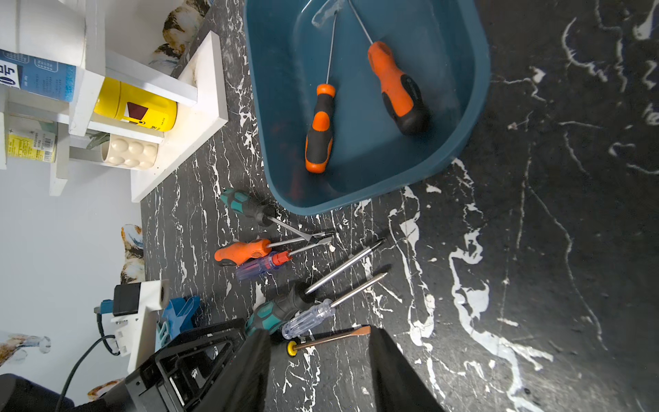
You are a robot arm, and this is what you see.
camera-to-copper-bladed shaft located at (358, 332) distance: 21.7 cm.
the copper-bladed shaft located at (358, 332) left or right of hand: Right.
